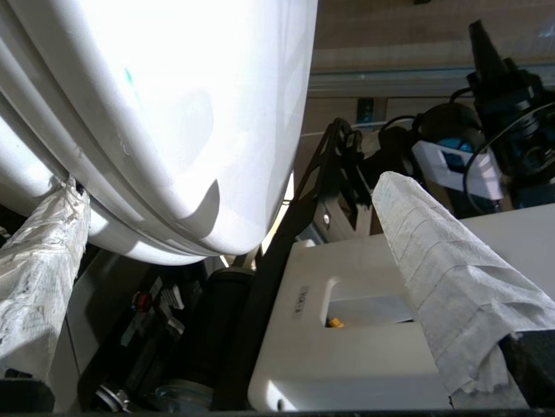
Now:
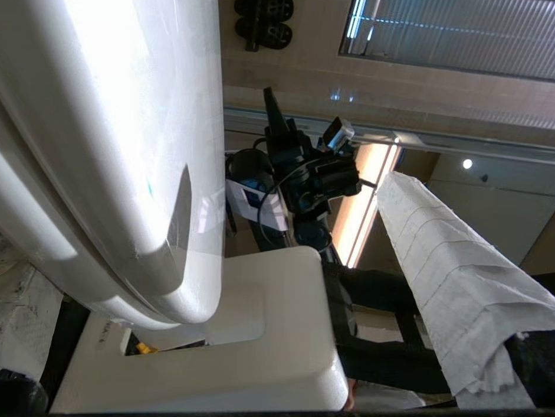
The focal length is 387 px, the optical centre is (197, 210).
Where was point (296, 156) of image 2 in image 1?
[518, 102]
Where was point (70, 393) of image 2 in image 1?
[270, 361]
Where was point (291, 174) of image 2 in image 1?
[511, 126]
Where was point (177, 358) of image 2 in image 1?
[394, 333]
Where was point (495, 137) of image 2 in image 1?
out of view
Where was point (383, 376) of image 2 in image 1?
out of view
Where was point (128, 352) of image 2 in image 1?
[327, 325]
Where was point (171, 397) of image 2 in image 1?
[394, 375]
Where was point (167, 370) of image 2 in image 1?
[382, 345]
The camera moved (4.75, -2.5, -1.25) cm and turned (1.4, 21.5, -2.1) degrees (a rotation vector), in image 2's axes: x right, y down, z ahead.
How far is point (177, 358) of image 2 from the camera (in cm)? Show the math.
In image 1: (394, 333)
Lens distortion: small
With the camera's turn undone = (394, 333) rotated by (-1.4, -21.5, 2.1) degrees = (231, 334)
Disparity in x = 231 − 177 = 54 px
Pixels from centre = 231 − 197 = 34 px
Depth = (focal length × move right − pixels from centre × move ahead) ÷ disparity = (387 × 4.75 − 34 × (-1.25)) ÷ 54 = (1838.25 − (-42.5)) ÷ 54 = 1880.75 ÷ 54 = 34.8 cm
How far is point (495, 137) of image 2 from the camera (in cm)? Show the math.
In image 1: out of view, so can't triangulate
Depth by eye ≈ 112.4 cm
